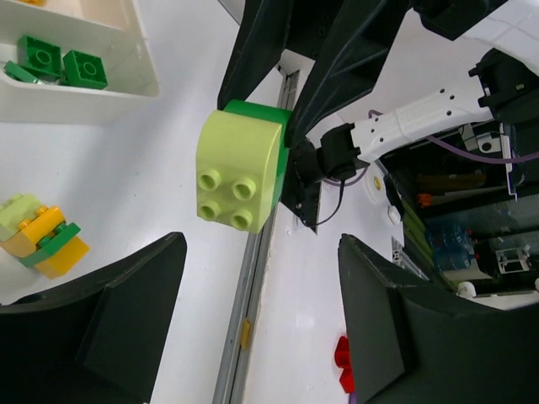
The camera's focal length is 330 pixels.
If I want a cropped picture showing the lime-green brick near (21,208) without the lime-green studded lego near (238,147), should I cut from the left or right side? Return JSON.
Answer:
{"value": "right"}
If you cropped rows off the bottom of the photo one at a time, which of the lime-green brick near (21,208) or the lime-green studded lego near (238,147) would disappear first? Return JSON.
Answer:
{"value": "the lime-green brick"}
Along the image's horizontal, which way should someone push the lime-green studded lego near (238,147) to move it toward the lime-green brick near (21,208), left or right? Return JSON.
Answer:
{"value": "left"}
To tow the green brick near (85,71) further from the centre of the photo, which side of it should the rope be tied to, left or right? Return JSON.
Answer:
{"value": "left"}
In a nearest-first ordering of the lime-green brick near (21,208) and the lime-green studded lego near (238,147) by distance from the camera, would placing the lime-green studded lego near (238,147) second be wrong or correct? Return JSON.
Answer:
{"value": "wrong"}
In a Cartesian frame with y pointing up over the image, would subtracting the y of the green brick near (85,71) from the y of the lime-green studded lego near (238,147) give a positive or negative number? Return JSON.
Answer:
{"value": "negative"}
